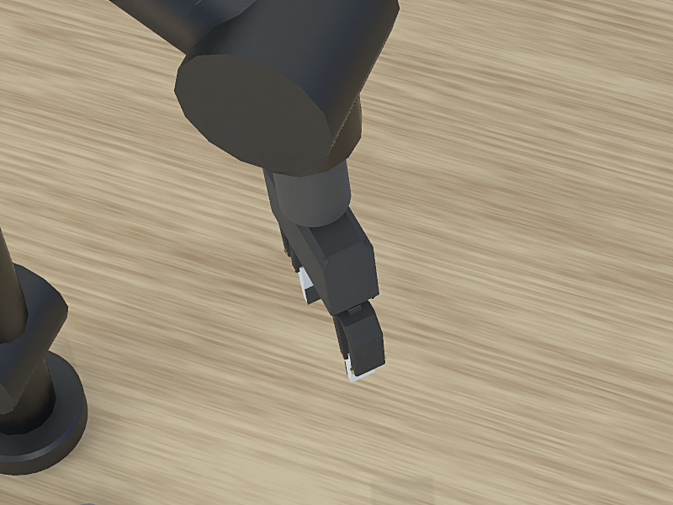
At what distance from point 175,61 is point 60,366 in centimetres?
40.6

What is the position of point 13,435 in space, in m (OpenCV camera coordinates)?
(-0.290, 0.164, 1.424)

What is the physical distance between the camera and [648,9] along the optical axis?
5.735 ft

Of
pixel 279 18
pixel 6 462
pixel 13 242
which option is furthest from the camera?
pixel 13 242

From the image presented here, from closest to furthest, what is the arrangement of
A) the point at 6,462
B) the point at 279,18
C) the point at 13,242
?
the point at 279,18 → the point at 6,462 → the point at 13,242

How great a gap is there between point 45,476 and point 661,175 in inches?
26.92

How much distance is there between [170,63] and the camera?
5.609ft

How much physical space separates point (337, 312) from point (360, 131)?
143 millimetres

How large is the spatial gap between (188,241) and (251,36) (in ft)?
2.595

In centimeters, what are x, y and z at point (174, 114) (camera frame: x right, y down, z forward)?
(-17.0, -14.6, 167.1)

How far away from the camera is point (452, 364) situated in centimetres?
150.1

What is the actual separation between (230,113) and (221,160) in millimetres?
802

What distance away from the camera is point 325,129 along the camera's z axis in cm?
81.6

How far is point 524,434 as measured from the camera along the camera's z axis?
1460 mm

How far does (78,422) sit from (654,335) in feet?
1.797

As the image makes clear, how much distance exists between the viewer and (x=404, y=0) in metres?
1.758

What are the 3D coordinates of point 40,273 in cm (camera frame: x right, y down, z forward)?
(-29.1, 2.0, 156.2)

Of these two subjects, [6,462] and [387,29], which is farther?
[6,462]

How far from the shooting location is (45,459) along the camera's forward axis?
4.676ft

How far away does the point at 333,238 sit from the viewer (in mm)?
959

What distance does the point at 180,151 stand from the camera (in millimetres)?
1644

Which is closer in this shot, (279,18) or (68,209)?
(279,18)

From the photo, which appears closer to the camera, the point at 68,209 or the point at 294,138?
the point at 294,138
